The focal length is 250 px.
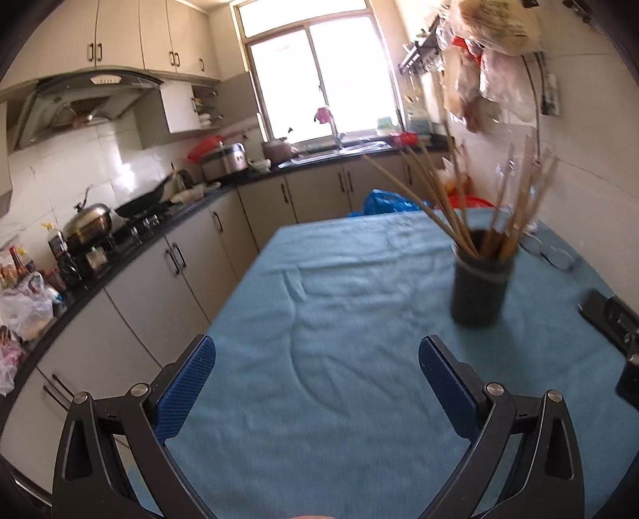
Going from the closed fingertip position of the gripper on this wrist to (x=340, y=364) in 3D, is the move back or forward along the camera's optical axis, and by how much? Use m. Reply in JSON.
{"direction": "forward", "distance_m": 0.129}

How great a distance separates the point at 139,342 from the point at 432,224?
103.4 cm

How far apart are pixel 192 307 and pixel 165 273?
231 mm

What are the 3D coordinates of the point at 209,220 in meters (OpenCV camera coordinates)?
(-0.595, -0.249, 1.246)

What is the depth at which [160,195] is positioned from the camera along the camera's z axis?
107.3cm

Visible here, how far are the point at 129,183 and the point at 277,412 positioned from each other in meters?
1.641

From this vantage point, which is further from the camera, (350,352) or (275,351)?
(275,351)

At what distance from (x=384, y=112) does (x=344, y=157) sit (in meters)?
0.770

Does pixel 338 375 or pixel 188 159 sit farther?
pixel 188 159

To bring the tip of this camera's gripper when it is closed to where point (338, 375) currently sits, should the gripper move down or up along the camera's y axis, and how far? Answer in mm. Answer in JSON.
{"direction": "down", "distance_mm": 83}

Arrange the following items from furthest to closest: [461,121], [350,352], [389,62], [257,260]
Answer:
[389,62] > [461,121] > [257,260] > [350,352]

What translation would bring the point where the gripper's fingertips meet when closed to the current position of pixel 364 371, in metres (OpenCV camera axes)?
(0.050, 0.079, 0.114)

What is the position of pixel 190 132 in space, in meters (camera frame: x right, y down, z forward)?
(-0.953, -1.000, 1.456)

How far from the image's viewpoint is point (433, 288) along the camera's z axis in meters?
0.334

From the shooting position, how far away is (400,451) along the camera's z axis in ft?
0.519

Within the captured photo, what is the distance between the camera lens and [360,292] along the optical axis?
1.195 ft

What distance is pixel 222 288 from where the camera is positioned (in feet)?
4.334

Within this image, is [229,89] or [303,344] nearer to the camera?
[303,344]

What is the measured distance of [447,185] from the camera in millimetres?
1089

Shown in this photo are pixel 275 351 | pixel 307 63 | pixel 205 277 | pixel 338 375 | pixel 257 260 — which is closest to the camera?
pixel 338 375

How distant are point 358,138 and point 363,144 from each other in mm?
171

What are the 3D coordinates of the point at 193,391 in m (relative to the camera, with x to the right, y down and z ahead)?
(-0.050, 0.050, 0.080)

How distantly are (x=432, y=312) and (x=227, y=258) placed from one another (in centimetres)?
130.5

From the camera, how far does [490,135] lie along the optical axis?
727 mm

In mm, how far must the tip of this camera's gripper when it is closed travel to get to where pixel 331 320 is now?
200

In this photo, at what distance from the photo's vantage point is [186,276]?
104.3 cm

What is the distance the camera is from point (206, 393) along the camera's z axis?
246 mm
